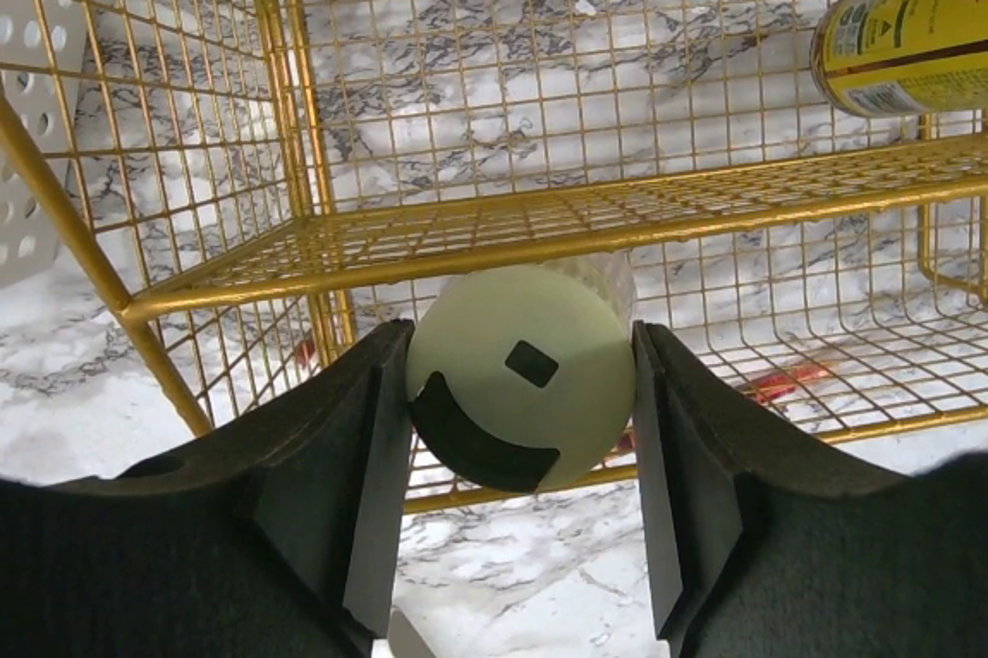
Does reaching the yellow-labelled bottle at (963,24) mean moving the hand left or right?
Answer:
Hmm, right.
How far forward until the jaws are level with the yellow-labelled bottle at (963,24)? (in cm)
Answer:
5.8 centimeters forward.
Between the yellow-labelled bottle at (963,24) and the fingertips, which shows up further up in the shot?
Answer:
The yellow-labelled bottle at (963,24) is further up in the shot.
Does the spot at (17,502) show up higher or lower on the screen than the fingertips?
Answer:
In the photo, the spot at (17,502) appears lower than the fingertips.
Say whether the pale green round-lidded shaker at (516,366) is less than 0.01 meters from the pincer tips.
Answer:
no
